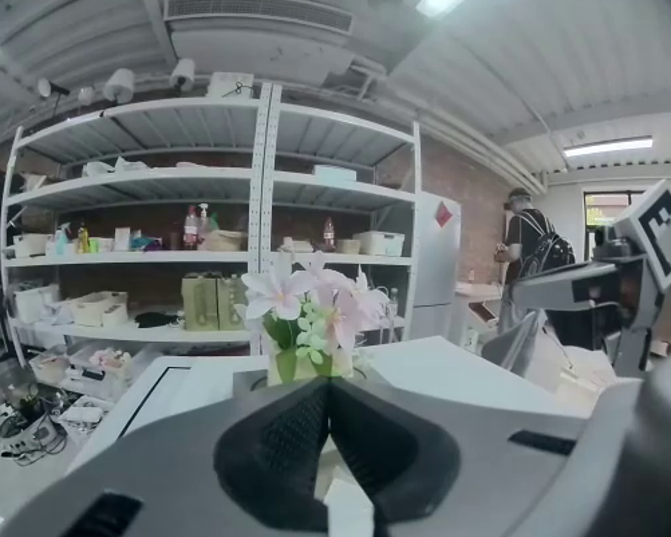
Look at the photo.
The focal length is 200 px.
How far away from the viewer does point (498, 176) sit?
About 2.63 meters.

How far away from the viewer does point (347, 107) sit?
About 1.73 meters.

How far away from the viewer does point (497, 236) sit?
About 2.66 meters.

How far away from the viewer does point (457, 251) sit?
About 1.54 meters.

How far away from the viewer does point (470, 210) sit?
About 2.41 meters.

